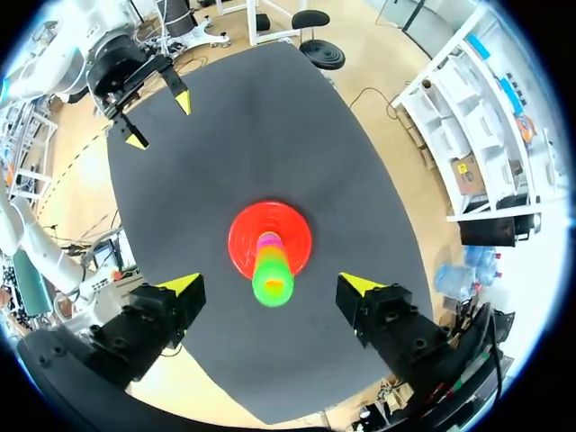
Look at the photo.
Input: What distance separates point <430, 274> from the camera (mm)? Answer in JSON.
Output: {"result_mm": 1127}
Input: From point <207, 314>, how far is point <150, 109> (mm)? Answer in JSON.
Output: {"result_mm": 585}
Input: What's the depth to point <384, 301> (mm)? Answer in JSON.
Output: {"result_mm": 62}
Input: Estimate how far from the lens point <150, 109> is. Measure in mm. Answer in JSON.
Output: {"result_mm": 413}
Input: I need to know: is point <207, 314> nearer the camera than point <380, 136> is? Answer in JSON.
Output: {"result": true}
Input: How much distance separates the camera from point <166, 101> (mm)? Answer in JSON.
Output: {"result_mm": 416}
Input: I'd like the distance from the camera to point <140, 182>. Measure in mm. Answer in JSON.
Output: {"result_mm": 396}
